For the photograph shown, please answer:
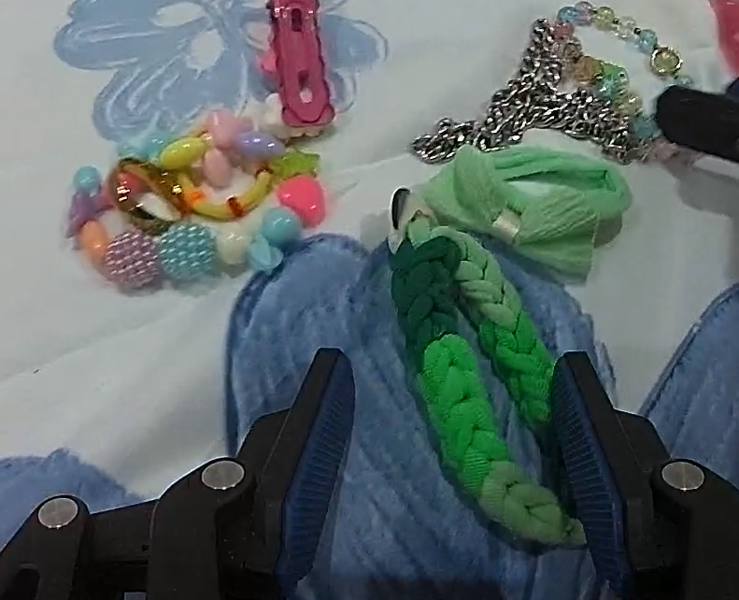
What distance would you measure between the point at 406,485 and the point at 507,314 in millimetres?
43

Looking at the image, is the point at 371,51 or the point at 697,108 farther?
the point at 371,51

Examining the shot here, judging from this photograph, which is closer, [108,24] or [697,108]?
[697,108]

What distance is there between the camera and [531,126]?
16.4 cm

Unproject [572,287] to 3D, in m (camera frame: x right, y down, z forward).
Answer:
(0.051, -0.003, 0.140)

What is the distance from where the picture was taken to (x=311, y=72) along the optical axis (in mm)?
158

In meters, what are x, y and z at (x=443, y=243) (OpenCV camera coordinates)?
(0.016, -0.013, 0.127)

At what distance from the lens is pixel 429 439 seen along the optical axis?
12.0cm

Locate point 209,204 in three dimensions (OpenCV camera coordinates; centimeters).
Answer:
(-4.1, -2.3, 14.1)

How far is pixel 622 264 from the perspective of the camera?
144 mm

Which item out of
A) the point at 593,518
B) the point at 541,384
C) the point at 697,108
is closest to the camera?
the point at 593,518

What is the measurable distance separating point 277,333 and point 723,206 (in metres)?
0.14

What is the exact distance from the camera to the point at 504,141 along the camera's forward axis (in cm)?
16.1

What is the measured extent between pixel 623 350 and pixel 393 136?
0.09 meters

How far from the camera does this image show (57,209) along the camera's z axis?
0.455 ft

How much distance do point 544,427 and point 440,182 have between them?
0.213 feet

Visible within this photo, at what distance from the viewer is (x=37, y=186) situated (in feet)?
0.46

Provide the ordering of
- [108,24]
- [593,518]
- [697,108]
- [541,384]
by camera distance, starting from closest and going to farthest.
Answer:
[593,518] → [541,384] → [697,108] → [108,24]

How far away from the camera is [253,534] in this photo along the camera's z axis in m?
0.08

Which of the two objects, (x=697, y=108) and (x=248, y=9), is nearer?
(x=697, y=108)

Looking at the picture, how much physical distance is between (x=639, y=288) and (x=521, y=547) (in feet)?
0.24

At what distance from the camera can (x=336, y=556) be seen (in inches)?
4.18

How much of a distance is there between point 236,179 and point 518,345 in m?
0.08
